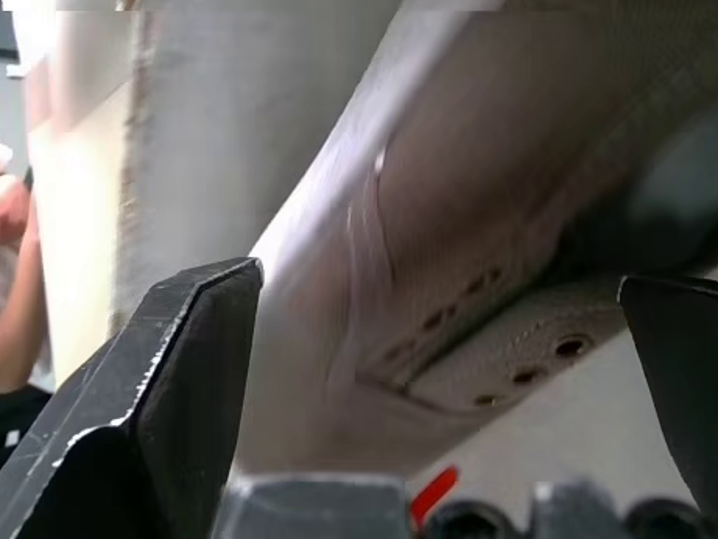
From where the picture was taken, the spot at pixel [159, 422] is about 6.3 centimeters away.
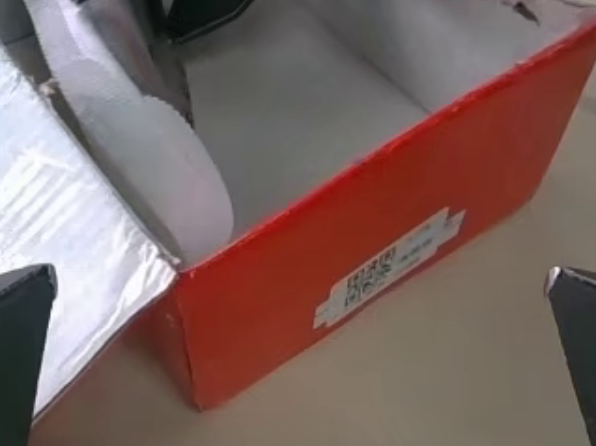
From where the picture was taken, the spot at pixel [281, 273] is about 18.6 centimeters away.
